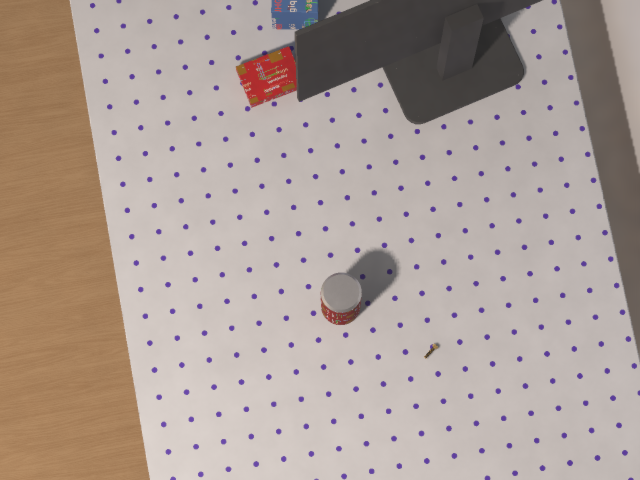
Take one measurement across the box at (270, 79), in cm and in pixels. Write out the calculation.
Physical size ≈ 7.7 cm
Edge pixels: (262, 56), (277, 97)
Apparent size = sqrt((277 - 262)^2 + (97 - 56)^2) = 44 px
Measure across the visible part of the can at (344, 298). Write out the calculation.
Physical size ≈ 6.3 cm
Edge pixels: (321, 298), (360, 298)
Apparent size = 360 - 321 = 39 px
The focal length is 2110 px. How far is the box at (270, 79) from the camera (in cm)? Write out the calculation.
Distance = focal length * physical size / apparent size = 2110 * 7.7 / 44 = 369.2 cm
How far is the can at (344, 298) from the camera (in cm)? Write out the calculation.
Distance = focal length * physical size / apparent size = 2110 * 6.3 / 39 = 340.8 cm
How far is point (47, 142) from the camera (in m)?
4.203
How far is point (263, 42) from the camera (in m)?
3.607
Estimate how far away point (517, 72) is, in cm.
358.5
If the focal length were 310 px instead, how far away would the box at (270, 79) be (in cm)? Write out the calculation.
Distance = focal length * physical size / apparent size = 310 * 7.7 / 44 = 54.2 cm
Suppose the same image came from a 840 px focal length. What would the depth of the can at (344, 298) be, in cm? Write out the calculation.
Distance = focal length * physical size / apparent size = 840 * 6.3 / 39 = 135.7 cm
